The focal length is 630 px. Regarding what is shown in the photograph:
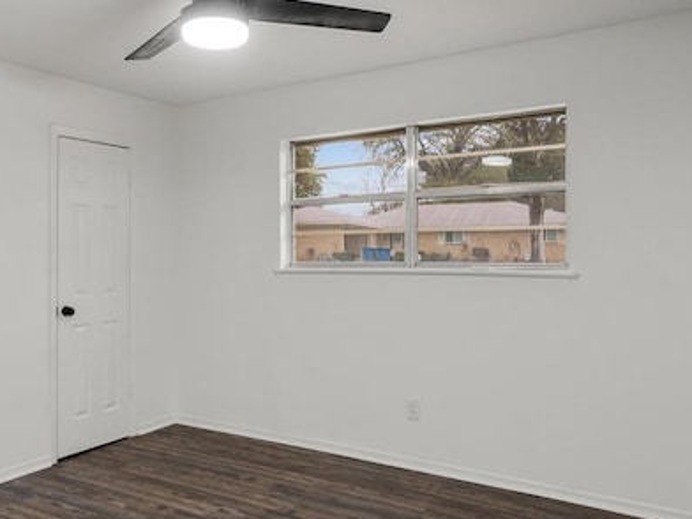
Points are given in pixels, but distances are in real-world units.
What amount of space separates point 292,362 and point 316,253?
0.79m

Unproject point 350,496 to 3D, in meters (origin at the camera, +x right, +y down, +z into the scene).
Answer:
(0.01, 1.29, 3.50)

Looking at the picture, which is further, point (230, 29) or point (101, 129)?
point (101, 129)

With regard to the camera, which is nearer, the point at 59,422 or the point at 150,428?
the point at 59,422

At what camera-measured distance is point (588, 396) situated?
353cm

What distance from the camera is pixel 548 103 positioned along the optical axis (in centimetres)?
362

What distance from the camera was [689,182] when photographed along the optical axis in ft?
10.9

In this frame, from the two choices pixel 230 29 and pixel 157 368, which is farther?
pixel 157 368

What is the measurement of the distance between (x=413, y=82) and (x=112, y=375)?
2.83 metres

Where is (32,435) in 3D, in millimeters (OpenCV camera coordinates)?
(-1938, 1090, 3718)

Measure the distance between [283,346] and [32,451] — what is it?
5.76 ft

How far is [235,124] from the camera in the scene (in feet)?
15.2

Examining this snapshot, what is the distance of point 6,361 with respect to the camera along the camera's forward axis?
3558 millimetres

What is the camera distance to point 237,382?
4.63m

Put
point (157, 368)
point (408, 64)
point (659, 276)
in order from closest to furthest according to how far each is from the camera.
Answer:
point (659, 276)
point (408, 64)
point (157, 368)

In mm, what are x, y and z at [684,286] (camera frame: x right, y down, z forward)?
(1625, 131, 3336)

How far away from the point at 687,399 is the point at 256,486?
2.25 meters

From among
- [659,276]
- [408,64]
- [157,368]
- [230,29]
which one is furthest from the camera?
[157,368]

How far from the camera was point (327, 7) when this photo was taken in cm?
236

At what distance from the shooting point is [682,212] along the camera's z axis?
334 centimetres

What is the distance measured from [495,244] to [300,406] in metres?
1.70

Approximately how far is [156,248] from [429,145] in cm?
216

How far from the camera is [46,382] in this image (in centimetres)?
381
